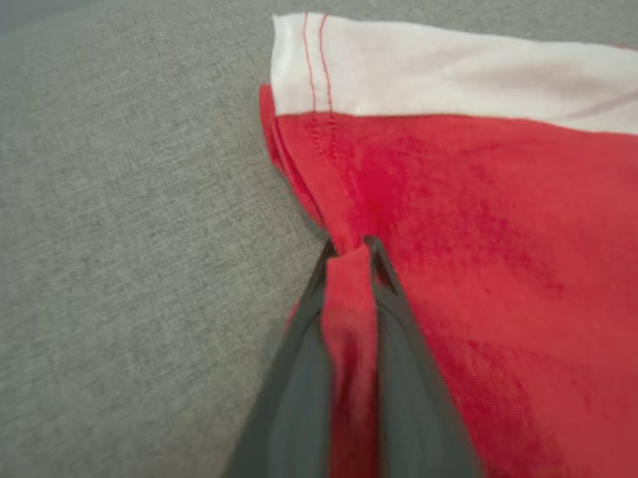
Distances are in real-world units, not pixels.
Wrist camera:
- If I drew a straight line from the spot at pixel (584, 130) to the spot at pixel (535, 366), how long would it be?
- Around 80 millimetres
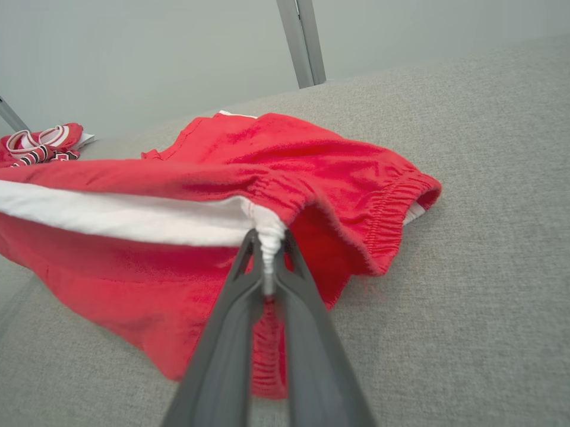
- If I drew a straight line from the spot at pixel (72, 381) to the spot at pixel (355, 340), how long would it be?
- Around 190 millimetres
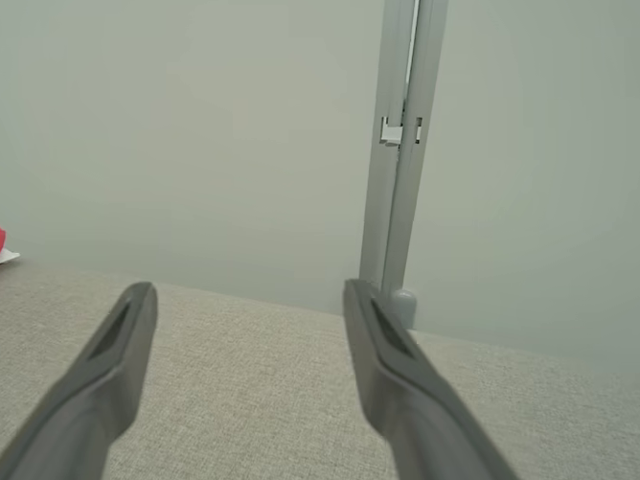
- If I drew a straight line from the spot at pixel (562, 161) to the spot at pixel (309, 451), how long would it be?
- Around 508 millimetres
